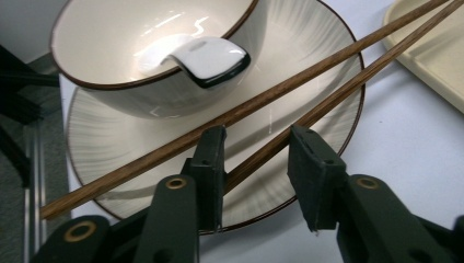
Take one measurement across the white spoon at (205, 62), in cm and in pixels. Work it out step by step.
Real size: about 1.7 cm
Edge pixels: (186, 72), (239, 46)
Apparent size = sqrt((239 - 186)^2 + (72 - 46)^2) = 59 px
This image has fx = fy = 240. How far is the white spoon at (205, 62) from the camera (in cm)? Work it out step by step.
Distance = focal length * real size / apparent size = 240 * 1.7 / 59 = 6.9 cm
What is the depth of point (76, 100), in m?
0.163
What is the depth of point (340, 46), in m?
0.139
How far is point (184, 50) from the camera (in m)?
0.080
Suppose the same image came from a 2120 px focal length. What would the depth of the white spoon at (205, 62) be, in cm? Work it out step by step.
Distance = focal length * real size / apparent size = 2120 * 1.7 / 59 = 61.1 cm
